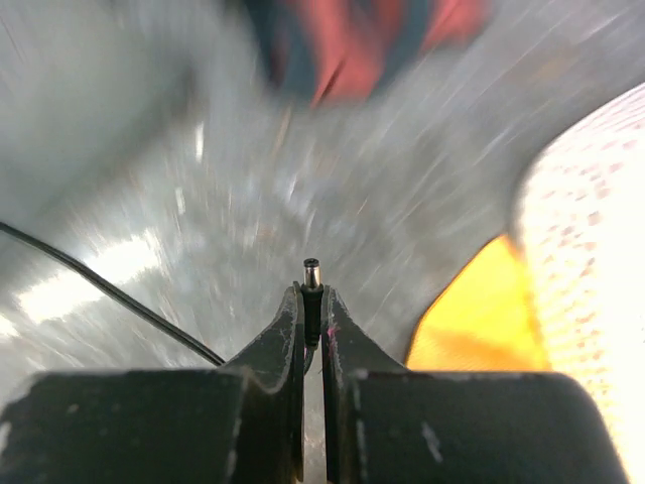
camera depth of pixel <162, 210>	0.188 m
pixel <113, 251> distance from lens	0.187 m
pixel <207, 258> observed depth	0.200 m
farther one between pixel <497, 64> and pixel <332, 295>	pixel <497, 64>
